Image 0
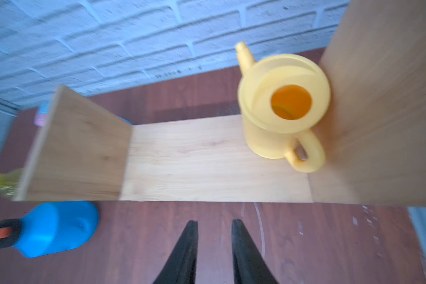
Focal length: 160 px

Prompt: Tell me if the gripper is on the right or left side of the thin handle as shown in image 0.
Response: Left

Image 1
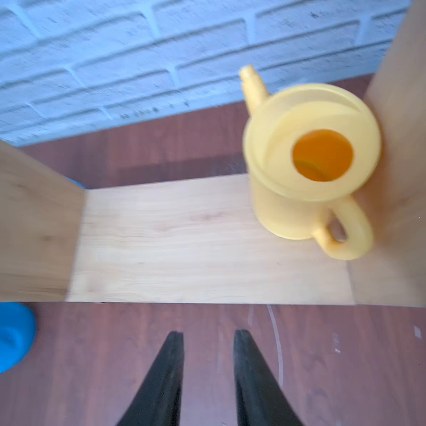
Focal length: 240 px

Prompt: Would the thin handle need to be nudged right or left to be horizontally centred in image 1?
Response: Left

